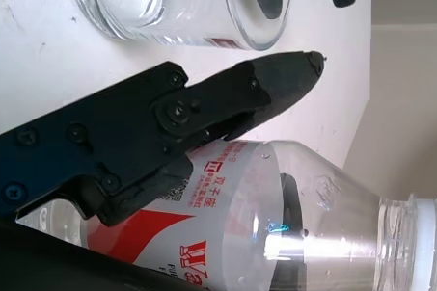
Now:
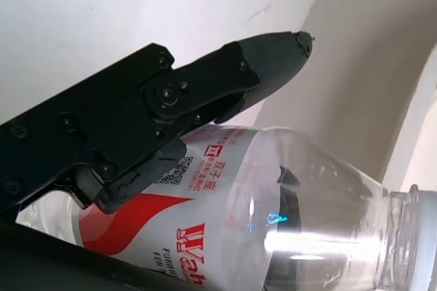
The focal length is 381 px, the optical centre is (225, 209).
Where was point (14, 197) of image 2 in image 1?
on the gripper
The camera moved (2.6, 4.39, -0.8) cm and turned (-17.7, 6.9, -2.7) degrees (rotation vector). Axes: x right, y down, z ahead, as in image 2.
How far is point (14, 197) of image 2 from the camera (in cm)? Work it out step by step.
In image 1: it moves with the camera, so can't triangulate
Estimated depth ≈ 7.0 cm
